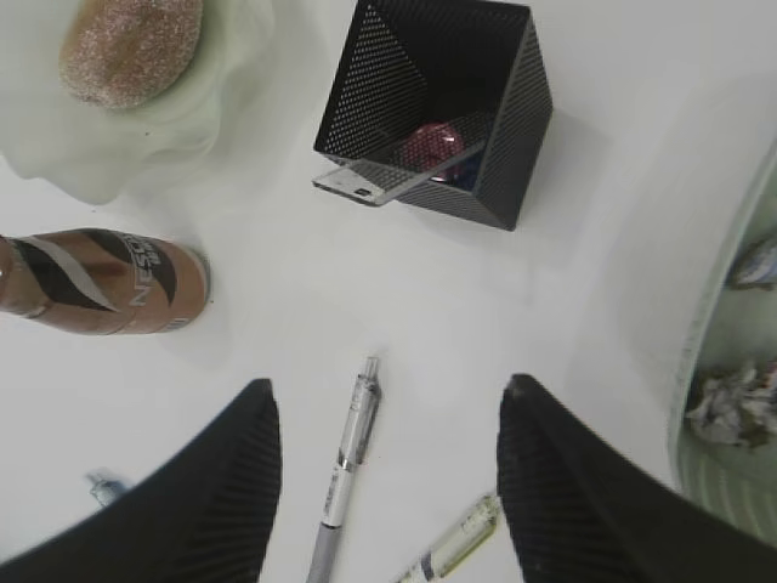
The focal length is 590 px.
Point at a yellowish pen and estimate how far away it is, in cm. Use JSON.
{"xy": [461, 553], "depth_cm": 31.3}
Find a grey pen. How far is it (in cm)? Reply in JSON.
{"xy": [346, 467], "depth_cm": 33.4}
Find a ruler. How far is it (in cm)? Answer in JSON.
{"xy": [386, 179], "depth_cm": 21.4}
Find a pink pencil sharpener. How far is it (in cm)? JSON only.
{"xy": [427, 142], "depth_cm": 30.7}
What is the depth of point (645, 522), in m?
0.070
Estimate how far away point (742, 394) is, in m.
0.267
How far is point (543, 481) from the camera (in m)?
0.092
